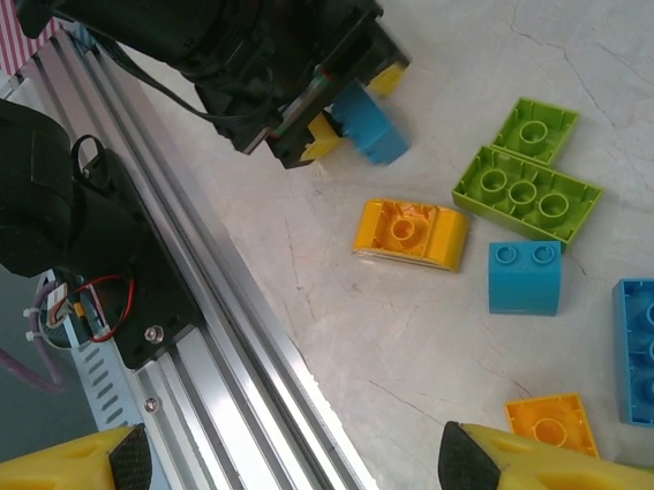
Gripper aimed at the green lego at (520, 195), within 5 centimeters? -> No
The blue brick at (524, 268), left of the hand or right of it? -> right
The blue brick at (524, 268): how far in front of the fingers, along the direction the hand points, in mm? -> 129
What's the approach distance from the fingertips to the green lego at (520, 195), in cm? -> 17
